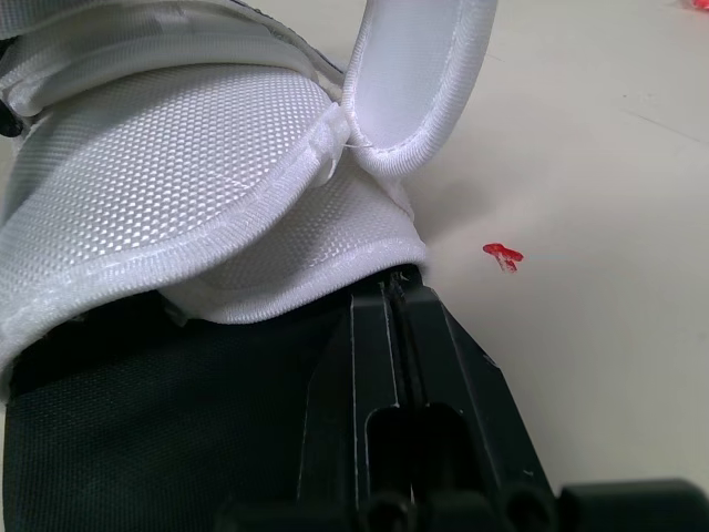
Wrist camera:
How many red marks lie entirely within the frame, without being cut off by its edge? One red mark
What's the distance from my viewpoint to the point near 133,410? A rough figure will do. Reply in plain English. Around 81 millimetres.
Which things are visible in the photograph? The photograph shows a white mesh fabric item with stitched edges, a dark textured material, a black gripper, and red marking on a pale surface.
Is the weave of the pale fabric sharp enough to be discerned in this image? Yes, the image is sharp enough for the weave of the fabric to be clearly discerned.
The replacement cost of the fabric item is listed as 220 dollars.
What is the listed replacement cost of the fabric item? The listed replacement cost is 220 dollars.
